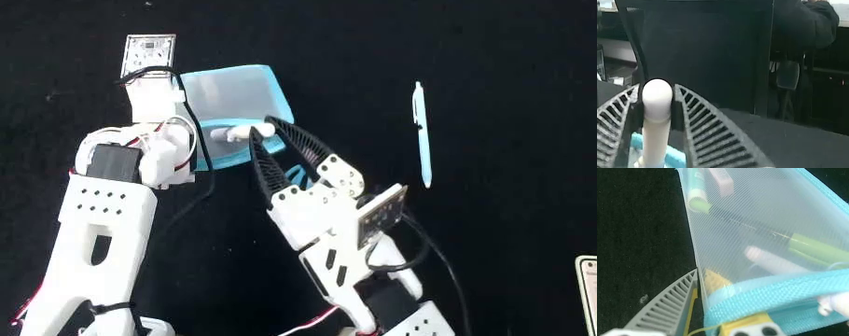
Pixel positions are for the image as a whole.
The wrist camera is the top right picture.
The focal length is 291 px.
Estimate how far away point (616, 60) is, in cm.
251.8
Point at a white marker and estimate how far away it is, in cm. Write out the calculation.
Pixel: (657, 118)
Edges: (643, 140), (667, 140)
Size in the image = 667 - 643 = 24 px
Real size: about 1.1 cm
Distance from the camera = focal length * real size / size in the image = 291 * 1.1 / 24 = 13.3 cm
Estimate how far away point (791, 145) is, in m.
0.394
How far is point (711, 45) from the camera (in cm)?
70.9
